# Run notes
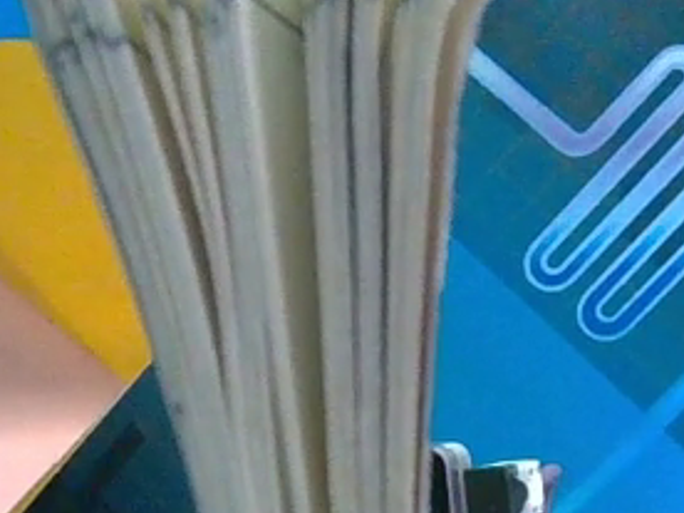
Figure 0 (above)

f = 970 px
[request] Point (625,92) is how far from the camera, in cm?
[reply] around 72.4 centimetres
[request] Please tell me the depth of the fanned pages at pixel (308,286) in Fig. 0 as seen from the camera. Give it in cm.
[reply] around 4.8 centimetres
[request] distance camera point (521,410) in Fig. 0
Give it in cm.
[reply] around 71.6 centimetres
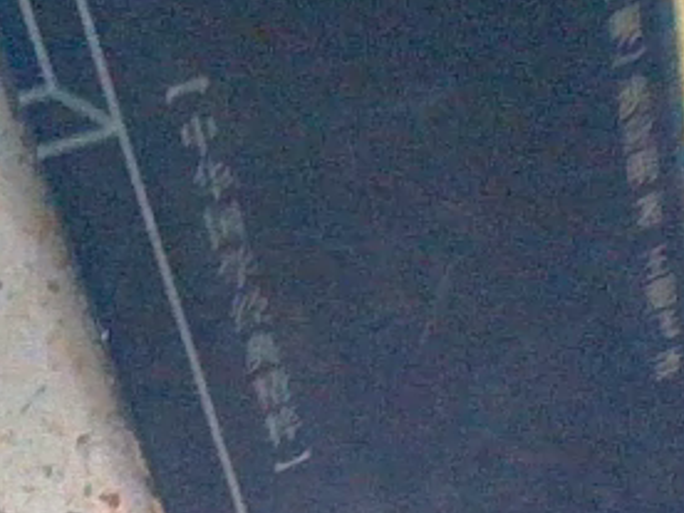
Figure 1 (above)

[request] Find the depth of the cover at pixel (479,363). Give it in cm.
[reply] around 13.0 centimetres
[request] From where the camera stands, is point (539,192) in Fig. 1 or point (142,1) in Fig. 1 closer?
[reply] point (142,1) in Fig. 1
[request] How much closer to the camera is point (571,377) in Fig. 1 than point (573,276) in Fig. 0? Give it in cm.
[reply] 58.1 centimetres
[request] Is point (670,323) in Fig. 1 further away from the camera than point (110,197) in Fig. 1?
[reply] yes
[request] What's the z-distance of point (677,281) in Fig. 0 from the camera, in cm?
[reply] around 69.5 centimetres
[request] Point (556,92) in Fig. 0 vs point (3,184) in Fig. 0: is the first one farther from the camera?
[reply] yes
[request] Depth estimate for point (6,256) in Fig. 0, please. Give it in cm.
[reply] around 53.8 centimetres
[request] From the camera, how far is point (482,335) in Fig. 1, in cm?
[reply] around 13.0 centimetres
